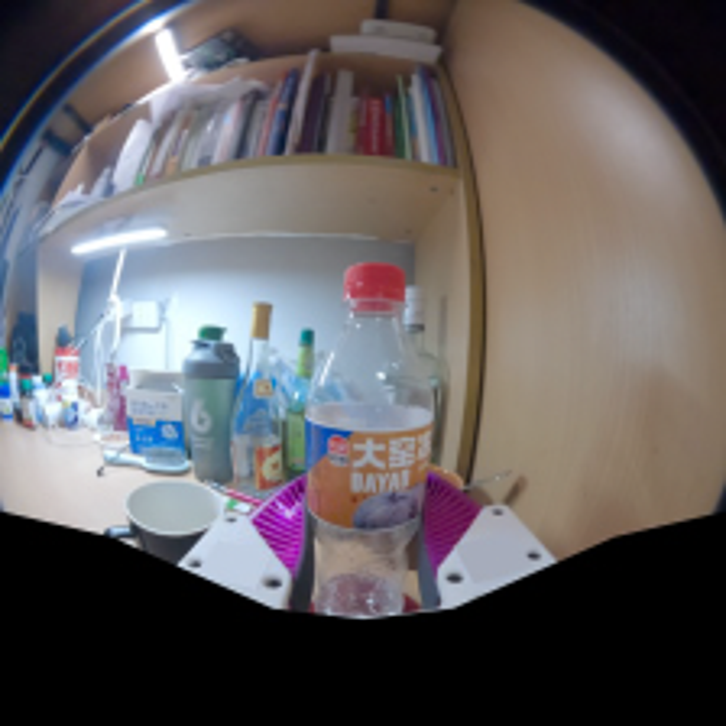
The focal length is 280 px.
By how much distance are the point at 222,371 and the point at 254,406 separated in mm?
73

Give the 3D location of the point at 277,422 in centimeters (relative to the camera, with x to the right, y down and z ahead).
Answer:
(-12.8, 9.0, 39.5)

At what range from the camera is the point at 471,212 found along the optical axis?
0.301 metres

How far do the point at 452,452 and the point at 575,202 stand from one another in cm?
30.3

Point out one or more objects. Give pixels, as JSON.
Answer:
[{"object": "desk", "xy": [50, 481]}, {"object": "water bottle", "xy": [371, 455]}]

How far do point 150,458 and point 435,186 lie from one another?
0.634 metres

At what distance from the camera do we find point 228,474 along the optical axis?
0.387 metres

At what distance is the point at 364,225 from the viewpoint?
50.6 cm

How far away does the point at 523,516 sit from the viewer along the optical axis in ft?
0.619

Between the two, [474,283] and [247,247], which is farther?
[247,247]

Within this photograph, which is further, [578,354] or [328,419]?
[578,354]

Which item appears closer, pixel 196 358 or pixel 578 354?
pixel 578 354

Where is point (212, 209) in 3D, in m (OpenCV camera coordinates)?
(-0.272, -0.272, 0.396)

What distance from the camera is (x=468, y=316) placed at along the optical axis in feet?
1.009

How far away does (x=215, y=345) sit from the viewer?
383 mm

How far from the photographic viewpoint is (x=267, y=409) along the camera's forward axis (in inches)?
15.11

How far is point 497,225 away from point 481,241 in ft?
0.138

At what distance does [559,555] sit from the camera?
0.419 ft
